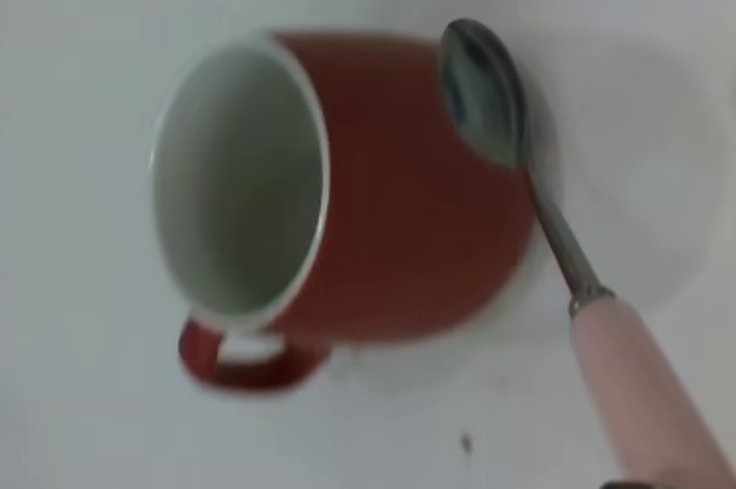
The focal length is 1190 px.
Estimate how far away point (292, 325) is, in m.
0.31
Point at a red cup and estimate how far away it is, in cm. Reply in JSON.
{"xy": [329, 216], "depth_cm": 29.4}
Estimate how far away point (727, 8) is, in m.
0.31
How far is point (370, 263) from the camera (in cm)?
30.7
